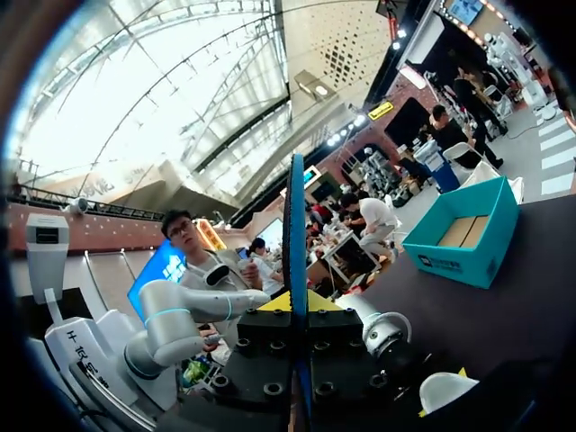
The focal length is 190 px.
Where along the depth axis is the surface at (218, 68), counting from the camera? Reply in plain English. The surface at (218, 68) is at a depth of 346 cm.
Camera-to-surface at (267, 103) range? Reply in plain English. The depth of the surface at (267, 103) is 573 cm.
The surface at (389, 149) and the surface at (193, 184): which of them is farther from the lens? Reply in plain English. Measured from the camera, the farther of the surface at (389, 149) and the surface at (193, 184) is the surface at (389, 149).
